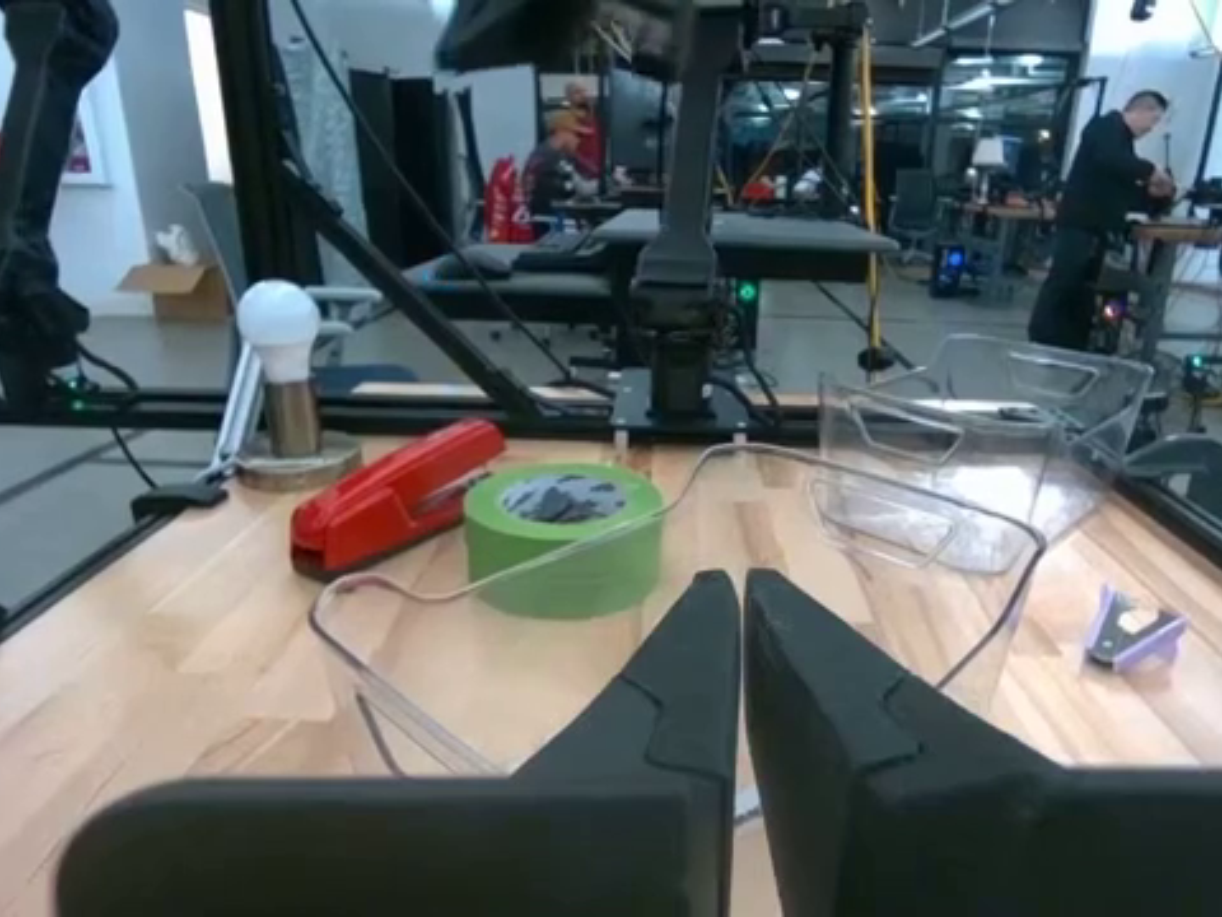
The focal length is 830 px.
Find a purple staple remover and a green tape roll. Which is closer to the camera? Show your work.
Purple staple remover: pixel (1116, 648), depth: about 43.7 cm
Green tape roll: pixel (538, 508), depth: about 50.2 cm
Depths: 43.7 < 50.2
Answer: purple staple remover
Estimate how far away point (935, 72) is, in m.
5.120
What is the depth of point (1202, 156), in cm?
465.1
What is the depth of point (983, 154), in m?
5.174
